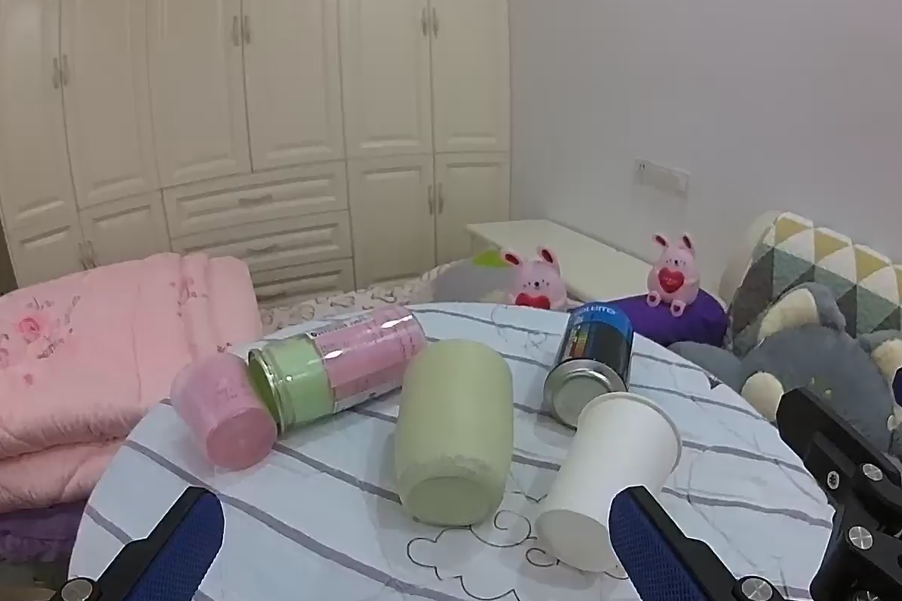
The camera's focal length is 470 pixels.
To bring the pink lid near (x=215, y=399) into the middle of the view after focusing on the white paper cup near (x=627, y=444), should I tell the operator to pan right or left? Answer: Left
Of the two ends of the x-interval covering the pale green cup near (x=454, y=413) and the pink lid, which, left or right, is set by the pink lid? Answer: Left
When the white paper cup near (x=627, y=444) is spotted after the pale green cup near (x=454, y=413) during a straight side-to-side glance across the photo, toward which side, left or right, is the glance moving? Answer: Right
